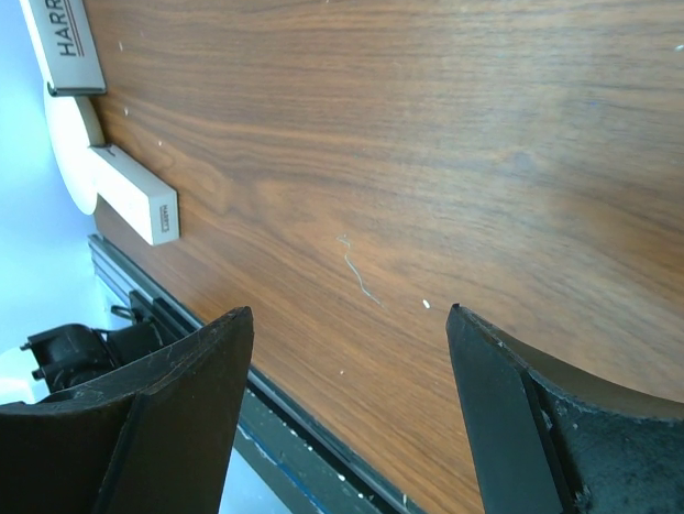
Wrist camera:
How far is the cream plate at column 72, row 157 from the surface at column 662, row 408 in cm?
74.0 cm

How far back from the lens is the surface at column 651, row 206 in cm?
15.9 cm

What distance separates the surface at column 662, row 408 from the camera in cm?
6.0 cm

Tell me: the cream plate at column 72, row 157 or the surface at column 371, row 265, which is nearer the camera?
the surface at column 371, row 265

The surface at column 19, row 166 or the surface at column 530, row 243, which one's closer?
the surface at column 530, row 243

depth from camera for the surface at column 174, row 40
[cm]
38.6 cm

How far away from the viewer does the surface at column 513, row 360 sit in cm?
9.3 cm

